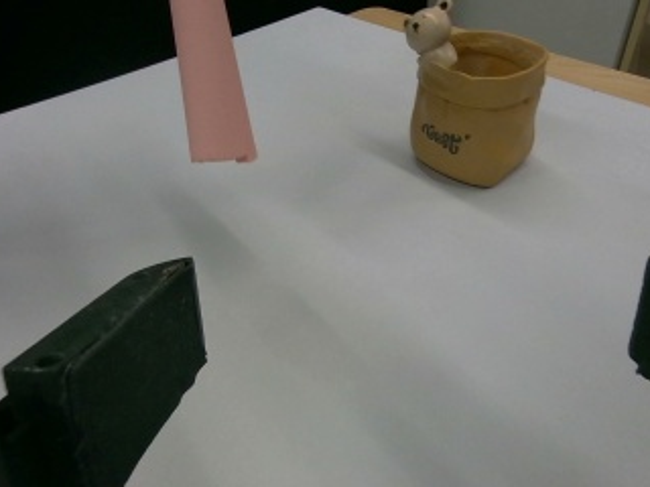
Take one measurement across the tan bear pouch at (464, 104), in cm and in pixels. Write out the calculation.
Actual size ≈ 10.0 cm
Opposite edges: (451, 177), (478, 32)
Size in pixels = √((478 - 451)² + (177 - 32)²) = 147 px
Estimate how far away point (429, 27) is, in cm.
25.3
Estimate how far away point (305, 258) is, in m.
0.261
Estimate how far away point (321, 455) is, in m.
0.180
